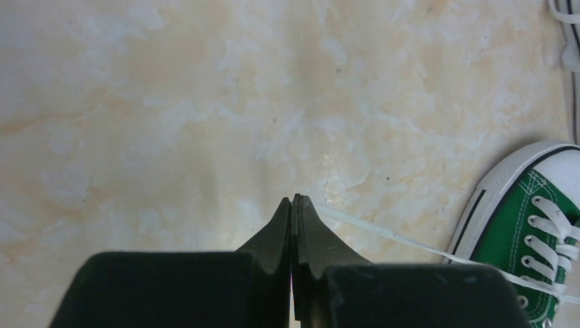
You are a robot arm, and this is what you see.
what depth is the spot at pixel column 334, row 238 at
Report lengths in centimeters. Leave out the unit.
9.5

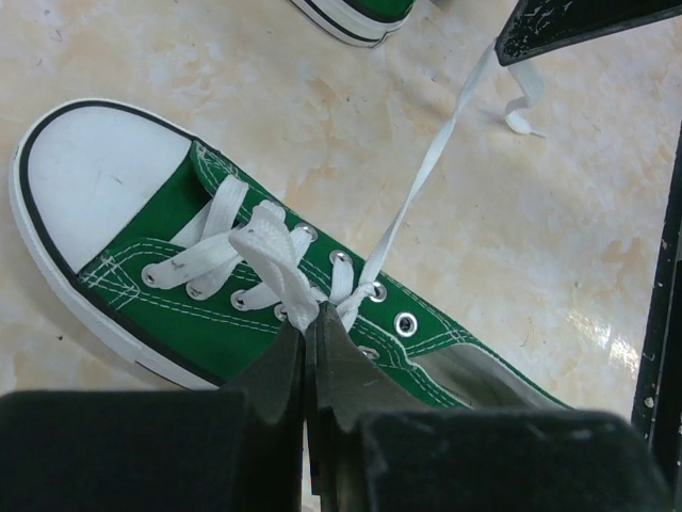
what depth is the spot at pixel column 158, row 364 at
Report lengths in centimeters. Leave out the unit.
16.5

